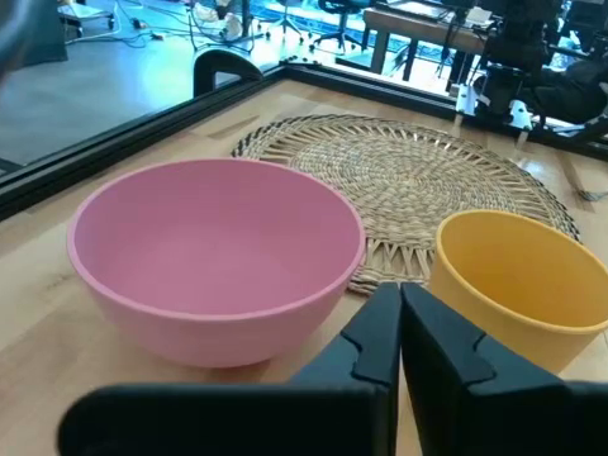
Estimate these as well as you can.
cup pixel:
527,285
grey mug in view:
No.
